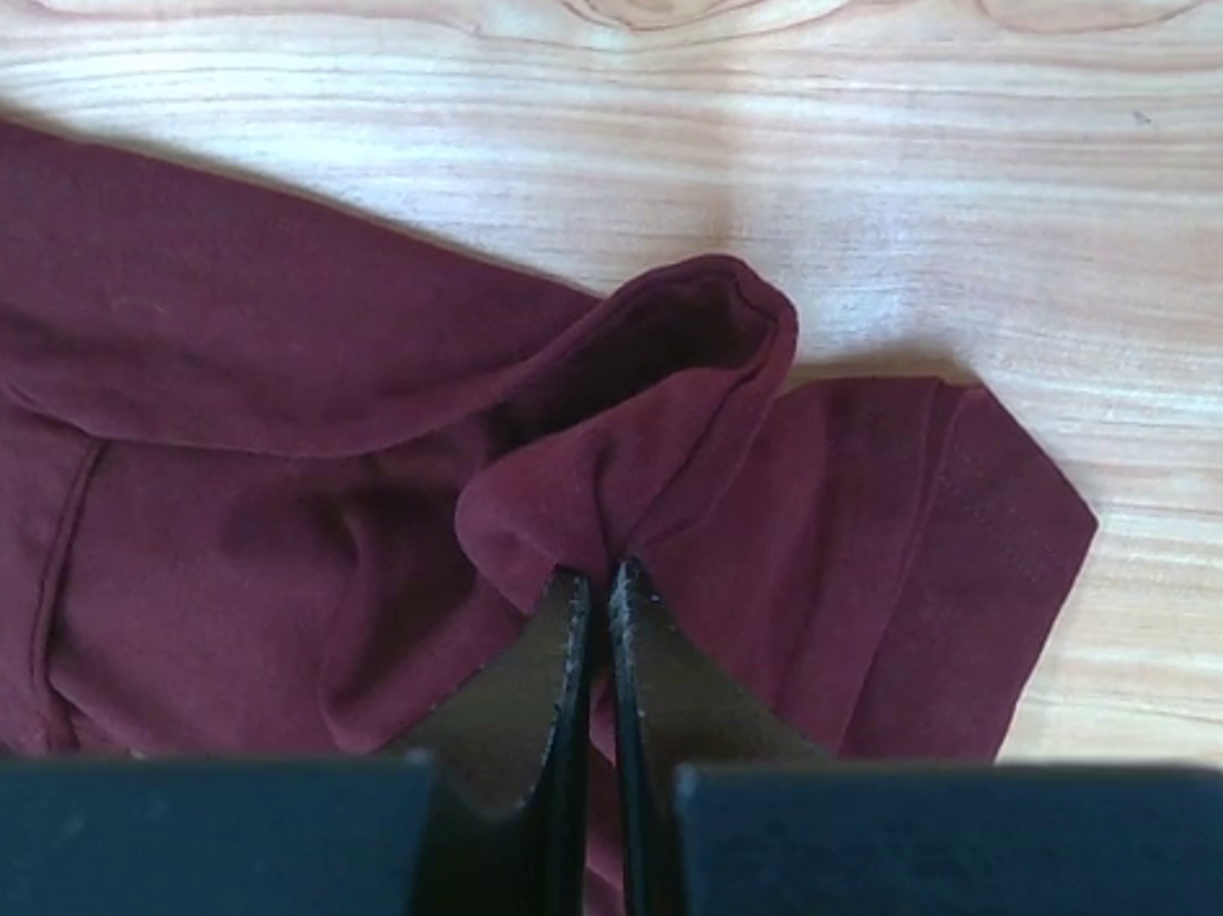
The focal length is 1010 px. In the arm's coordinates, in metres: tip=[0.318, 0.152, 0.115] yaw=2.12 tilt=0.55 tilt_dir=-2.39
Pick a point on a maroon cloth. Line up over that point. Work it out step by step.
Maroon cloth: at (184, 461)
Going straight down, the gripper lands at: (630, 500)
Error right in the image ≈ -0.118 m
Error up in the image ≈ -0.016 m, ignoring height (the point only appears above the landing spot because of the viewpoint)
Image right, in the arm's axes = (cos(yaw), sin(yaw)) = (cos(2.12), sin(2.12)) = (-0.522, 0.853)
Image up, in the arm's axes = (-sin(yaw), cos(yaw)) = (-0.853, -0.522)
Move = error right * image right + error up * image up = -0.118 * (-0.522, 0.853) + (-0.016) * (-0.853, -0.522) = (0.075, -0.092) m
Goal = tip + move = (0.318, 0.152) + (0.075, -0.092) = (0.393, 0.060) m
Length of the move = sqrt(0.075^2 + (-0.092)^2) = 0.119 m
Lined up already (within 0.02 m)? 0.119 >= 0.02, so no
